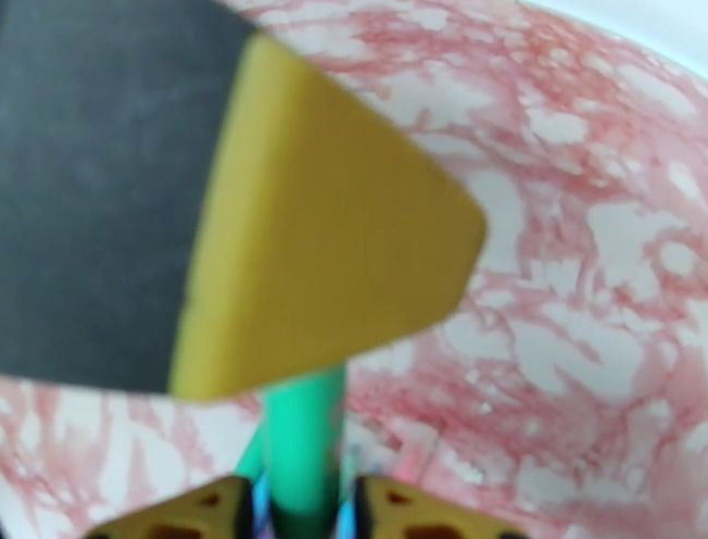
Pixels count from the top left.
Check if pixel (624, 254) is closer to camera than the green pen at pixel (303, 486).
No
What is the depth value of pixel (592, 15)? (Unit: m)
Approximately 0.362 metres.
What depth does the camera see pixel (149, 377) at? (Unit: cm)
The depth is 3.8 centimetres.
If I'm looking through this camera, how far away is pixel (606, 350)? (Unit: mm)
About 228 millimetres.
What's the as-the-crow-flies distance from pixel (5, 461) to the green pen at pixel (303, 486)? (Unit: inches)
That's roughly 14.2 inches.
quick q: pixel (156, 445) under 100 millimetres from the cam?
No
